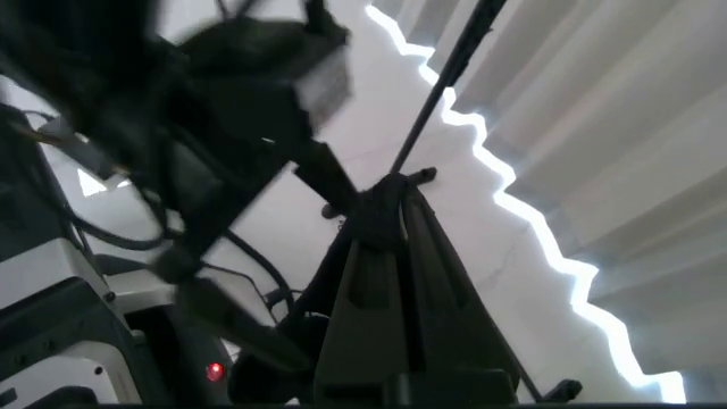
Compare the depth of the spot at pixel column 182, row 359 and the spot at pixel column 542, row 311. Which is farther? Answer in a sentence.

When the spot at pixel column 182, row 359 and the spot at pixel column 542, row 311 are compared by camera distance, the farther is the spot at pixel column 542, row 311.

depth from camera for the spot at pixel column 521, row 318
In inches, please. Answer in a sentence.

From where the picture was taken, the spot at pixel column 521, row 318 is about 41.2 in away.

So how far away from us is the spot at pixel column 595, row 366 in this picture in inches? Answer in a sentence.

From the look of it, the spot at pixel column 595, row 366 is 40.0 in from the camera.

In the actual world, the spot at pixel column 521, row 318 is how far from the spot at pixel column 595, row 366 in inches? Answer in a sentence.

The spot at pixel column 521, row 318 and the spot at pixel column 595, row 366 are 9.3 in apart.

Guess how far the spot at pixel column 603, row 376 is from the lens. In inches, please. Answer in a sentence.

The spot at pixel column 603, row 376 sits 39.5 in from the camera.

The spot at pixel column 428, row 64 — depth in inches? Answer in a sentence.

From the look of it, the spot at pixel column 428, row 64 is 54.7 in from the camera.

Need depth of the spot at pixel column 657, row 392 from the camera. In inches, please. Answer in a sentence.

The camera sees the spot at pixel column 657, row 392 at a depth of 39.4 in.

